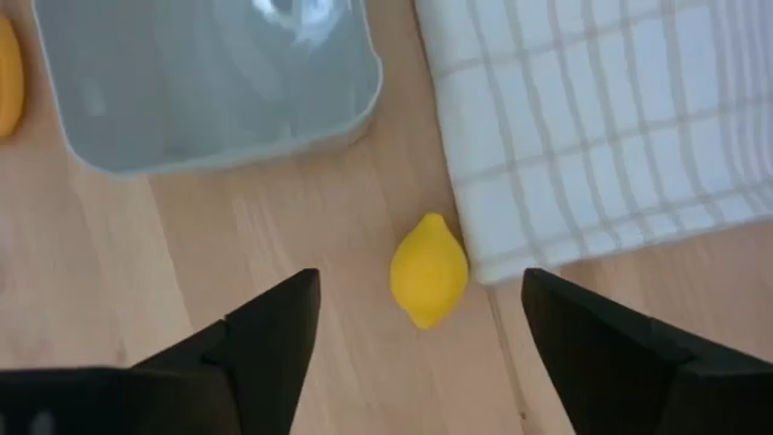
(1) Which sideways direction, as seen in the image, moves the gripper away from the translucent square tupperware?
Solution: right
(2) Judging by the picture, is the small yellow lemon-shaped toy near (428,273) right of the gripper or left of it?
Solution: right
(3) To narrow the gap to the translucent square tupperware, which vertical direction should the gripper move in the picture?
Solution: up
(4) In the photo, compared with the translucent square tupperware, is the small yellow lemon-shaped toy down or up?
Solution: down
